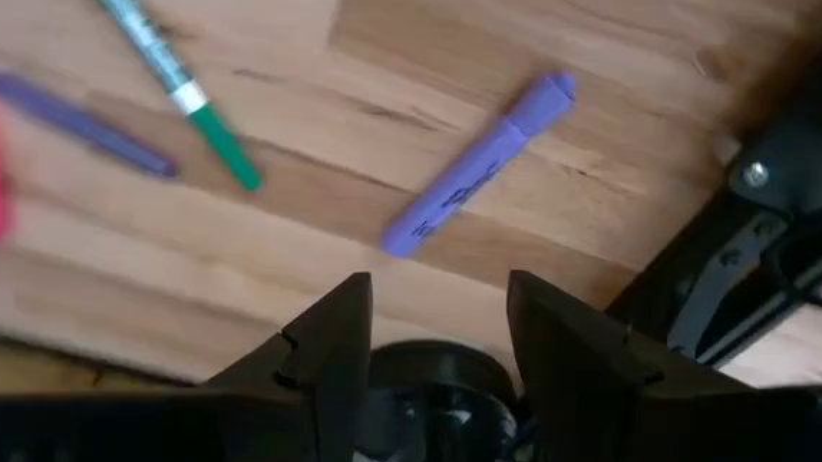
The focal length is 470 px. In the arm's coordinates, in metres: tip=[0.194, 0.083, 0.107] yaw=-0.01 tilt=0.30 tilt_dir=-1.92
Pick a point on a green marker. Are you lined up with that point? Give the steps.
Green marker: pixel (162, 58)
Spot straight below the gripper: (453, 87)
Offset right in the image ≈ -0.125 m
Offset up in the image ≈ 0.014 m
Image right, in the arm's axes = (cos(yaw), sin(yaw)) = (cos(-0.01), sin(-0.01)) = (1.000, -0.010)
Image up, in the arm's axes = (-sin(yaw), cos(yaw)) = (0.010, 1.000)
Move = offset right · image right + offset up · image up = -0.125 · (1.000, -0.010) + 0.014 · (0.010, 1.000) = (-0.125, 0.015) m
Goal = tip + move = (0.194, 0.083) + (-0.125, 0.015) = (0.069, 0.098) m
Length of the move = √((-0.125)² + 0.015²) = 0.126 m
Lined up (within 0.02 m)? 0.126 ≥ 0.02, so no
